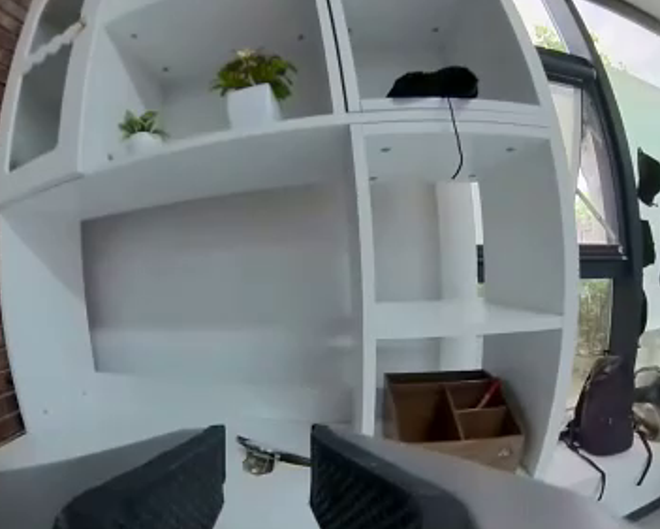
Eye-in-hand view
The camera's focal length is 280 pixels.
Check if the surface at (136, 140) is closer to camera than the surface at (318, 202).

yes

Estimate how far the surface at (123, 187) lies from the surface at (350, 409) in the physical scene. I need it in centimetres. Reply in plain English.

approx 63 cm

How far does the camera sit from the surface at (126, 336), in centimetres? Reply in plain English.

The camera is 66 cm from the surface at (126, 336).

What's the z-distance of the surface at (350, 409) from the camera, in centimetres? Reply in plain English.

About 55 cm.

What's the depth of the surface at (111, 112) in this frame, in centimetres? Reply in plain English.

Somewhere near 39 cm.

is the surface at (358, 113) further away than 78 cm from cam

no

